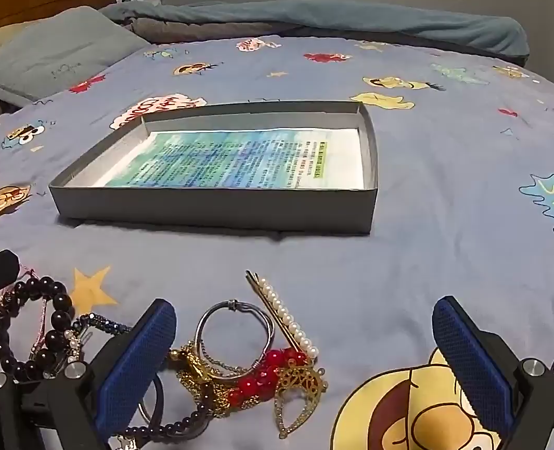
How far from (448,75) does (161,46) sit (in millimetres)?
1020

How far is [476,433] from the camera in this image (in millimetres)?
107

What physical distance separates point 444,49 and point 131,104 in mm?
1054

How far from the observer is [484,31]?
2.766ft

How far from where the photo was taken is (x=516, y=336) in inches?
5.36

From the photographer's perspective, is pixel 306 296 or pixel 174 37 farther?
pixel 174 37

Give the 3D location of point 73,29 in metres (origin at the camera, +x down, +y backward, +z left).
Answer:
(-0.707, -0.844, 0.777)

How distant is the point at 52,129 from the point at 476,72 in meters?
0.987

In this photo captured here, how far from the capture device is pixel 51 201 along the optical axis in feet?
0.978

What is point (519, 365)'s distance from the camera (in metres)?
0.057

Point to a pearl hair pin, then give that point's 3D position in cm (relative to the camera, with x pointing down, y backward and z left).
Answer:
(286,316), at (4.8, -16.5, -0.5)

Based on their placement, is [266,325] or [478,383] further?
[266,325]

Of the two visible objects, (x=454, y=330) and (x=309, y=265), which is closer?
(x=454, y=330)

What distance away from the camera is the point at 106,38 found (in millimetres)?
951

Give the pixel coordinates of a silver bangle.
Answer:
[234, 336]

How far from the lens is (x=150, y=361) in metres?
0.086

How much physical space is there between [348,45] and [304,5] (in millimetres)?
301

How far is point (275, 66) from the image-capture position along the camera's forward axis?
67.6cm

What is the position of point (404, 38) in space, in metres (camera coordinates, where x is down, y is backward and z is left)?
(-0.680, -0.957, -0.457)
